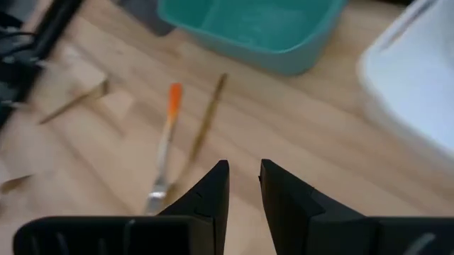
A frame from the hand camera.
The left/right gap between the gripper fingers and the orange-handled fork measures 10 cm to the left.
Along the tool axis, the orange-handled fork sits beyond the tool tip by 16 cm.
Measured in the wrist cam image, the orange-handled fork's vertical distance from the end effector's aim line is 14 cm down.
